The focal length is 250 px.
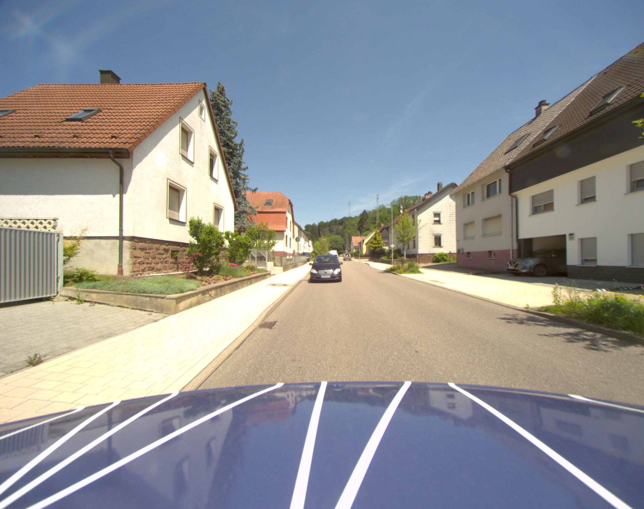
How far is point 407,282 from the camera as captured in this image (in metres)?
14.0

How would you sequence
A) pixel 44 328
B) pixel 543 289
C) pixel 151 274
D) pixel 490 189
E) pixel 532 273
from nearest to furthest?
pixel 44 328 < pixel 151 274 < pixel 543 289 < pixel 532 273 < pixel 490 189

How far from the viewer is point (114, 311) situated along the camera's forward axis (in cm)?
564

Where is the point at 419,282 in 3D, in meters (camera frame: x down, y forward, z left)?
(1.53, 13.45, -5.35)

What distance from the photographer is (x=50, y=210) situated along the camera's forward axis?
7685mm

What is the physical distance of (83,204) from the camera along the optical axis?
25.1 feet

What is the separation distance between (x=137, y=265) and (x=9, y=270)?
3.10 m

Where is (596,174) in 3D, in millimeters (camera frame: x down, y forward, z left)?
(-3539, 10909, -12189)

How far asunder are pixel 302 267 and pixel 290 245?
38.0ft

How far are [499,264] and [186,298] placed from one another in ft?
63.0

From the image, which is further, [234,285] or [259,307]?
[234,285]

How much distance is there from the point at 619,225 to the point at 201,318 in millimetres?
15856

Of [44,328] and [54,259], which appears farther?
[54,259]

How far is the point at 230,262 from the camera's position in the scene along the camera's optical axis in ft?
41.3

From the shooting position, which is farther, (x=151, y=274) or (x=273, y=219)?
(x=273, y=219)

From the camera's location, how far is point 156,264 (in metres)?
8.81

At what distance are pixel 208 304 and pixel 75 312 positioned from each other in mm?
2773

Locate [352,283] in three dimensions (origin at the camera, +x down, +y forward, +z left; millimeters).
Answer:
(1620, 13772, -1672)

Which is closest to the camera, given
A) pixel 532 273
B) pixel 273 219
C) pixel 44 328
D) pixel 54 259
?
pixel 44 328

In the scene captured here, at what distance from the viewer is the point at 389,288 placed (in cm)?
1156

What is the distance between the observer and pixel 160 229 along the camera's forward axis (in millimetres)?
8968

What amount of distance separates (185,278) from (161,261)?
3.31 feet

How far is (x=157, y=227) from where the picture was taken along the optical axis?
29.0ft
